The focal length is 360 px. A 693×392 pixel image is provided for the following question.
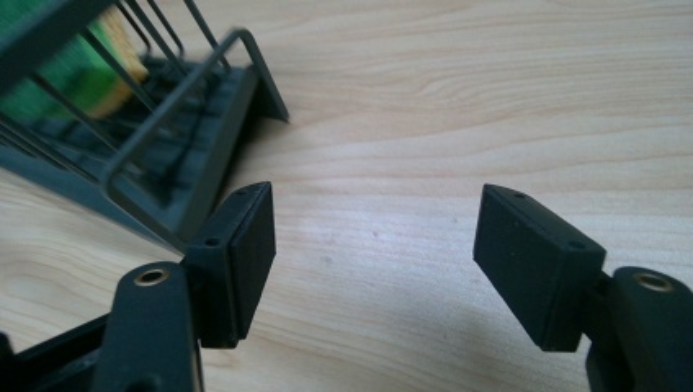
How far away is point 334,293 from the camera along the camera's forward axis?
0.467ft

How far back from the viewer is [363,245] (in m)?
0.150

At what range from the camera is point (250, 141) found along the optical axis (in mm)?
203

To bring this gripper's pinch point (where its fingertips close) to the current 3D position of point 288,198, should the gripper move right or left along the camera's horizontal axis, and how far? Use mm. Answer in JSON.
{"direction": "left", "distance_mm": 37}

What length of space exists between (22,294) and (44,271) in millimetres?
14

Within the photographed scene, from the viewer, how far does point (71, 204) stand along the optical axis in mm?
212

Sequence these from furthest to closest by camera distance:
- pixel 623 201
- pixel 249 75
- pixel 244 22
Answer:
pixel 244 22 > pixel 249 75 > pixel 623 201

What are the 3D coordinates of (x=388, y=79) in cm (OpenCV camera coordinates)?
(2.4, -6.7, 20.4)

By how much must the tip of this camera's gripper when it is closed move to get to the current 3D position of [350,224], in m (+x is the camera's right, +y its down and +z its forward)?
(-0.007, 0.006, 0.045)

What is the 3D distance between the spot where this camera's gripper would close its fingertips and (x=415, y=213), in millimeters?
45

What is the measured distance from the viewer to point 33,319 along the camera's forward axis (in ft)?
0.563

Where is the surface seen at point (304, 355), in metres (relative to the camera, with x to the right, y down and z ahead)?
(-0.015, 0.060, 0.132)

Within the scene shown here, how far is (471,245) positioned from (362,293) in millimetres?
47

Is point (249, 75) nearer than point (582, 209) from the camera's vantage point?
No

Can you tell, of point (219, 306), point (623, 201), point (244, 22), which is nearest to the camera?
point (219, 306)

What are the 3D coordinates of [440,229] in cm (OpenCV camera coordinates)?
(3.9, 1.4, 14.6)

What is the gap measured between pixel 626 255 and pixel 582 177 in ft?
0.114

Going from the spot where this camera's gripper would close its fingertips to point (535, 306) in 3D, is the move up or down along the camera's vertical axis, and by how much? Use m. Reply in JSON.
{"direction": "down", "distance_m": 0.017}

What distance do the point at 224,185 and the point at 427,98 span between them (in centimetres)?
11.7

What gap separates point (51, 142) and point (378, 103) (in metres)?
0.165

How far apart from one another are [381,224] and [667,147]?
11.9 cm

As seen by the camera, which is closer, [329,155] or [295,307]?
[295,307]

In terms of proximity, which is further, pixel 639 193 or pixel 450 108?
pixel 450 108

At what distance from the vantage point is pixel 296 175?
0.181m

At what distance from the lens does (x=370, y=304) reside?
0.448 ft

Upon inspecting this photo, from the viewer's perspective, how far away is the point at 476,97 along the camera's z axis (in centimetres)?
18.1

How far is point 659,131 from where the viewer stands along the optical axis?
0.481 feet
